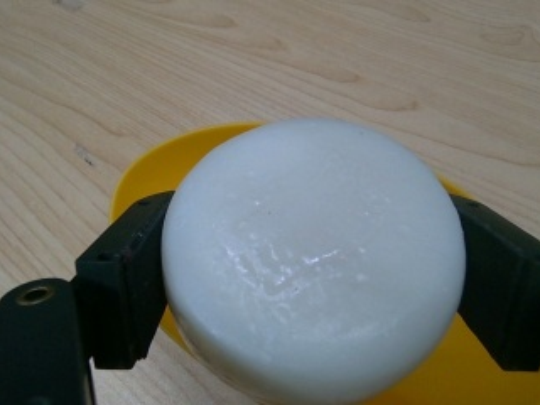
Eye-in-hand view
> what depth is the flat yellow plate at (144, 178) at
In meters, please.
0.117 meters
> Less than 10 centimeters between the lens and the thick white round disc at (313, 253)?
Yes
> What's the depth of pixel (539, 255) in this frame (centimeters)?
6.8 centimeters
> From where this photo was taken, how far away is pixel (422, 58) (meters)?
0.194 meters
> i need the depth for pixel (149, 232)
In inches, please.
3.1 inches
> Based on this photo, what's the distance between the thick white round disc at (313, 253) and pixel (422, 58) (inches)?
6.6 inches
